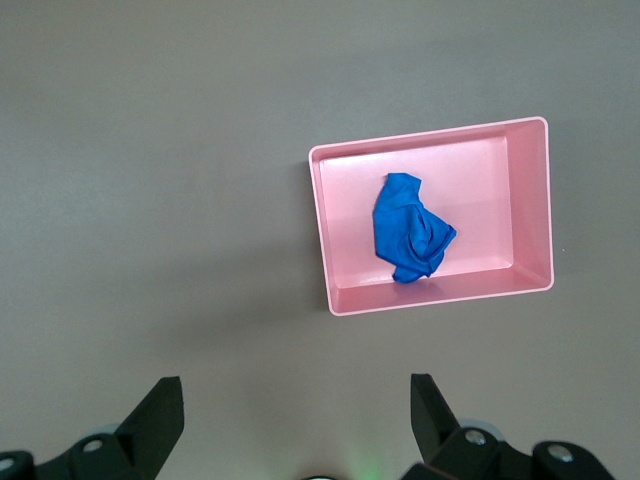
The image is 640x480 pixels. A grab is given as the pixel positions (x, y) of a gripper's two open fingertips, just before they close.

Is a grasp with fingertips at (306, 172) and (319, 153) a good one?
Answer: No

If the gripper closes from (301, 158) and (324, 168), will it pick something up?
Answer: Yes

